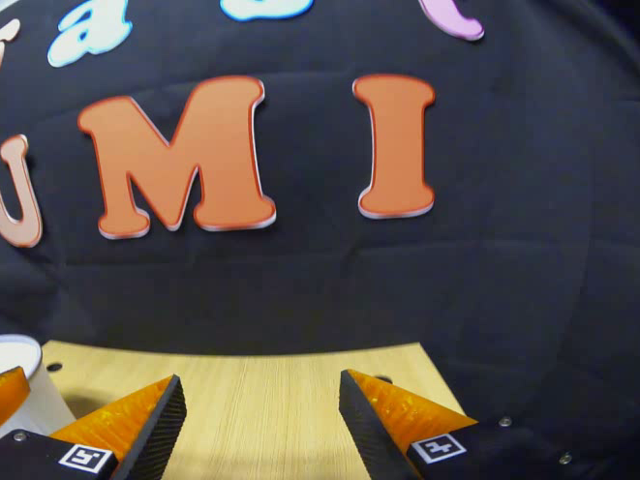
Q1. Can you tell if point <353, 165> is more than 50 inches away from the camera?
A1. No.

Q2. Looking at this photo, what's the depth of point <341, 148>? Roughly is fine.
A2. It's roughly 19 inches from the lens.

Q3. How much is the distance from point <130, 275> to point <495, 166>? Roughly is fine.
A3. approx 30 inches

Q4. Let me know the depth of point <130, 275>. Roughly is fine.
A4. The camera is 21 inches from point <130, 275>.

